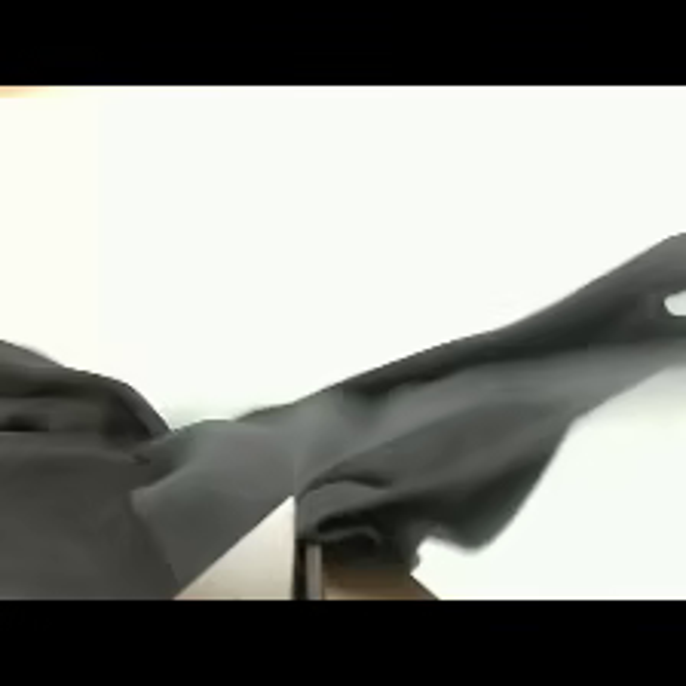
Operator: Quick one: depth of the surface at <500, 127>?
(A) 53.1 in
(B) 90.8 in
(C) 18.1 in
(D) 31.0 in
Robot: C
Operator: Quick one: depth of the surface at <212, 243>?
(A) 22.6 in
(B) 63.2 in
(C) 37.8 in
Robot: A
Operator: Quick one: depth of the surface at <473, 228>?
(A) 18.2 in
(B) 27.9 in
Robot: A
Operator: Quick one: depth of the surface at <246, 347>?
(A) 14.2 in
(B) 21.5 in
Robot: B
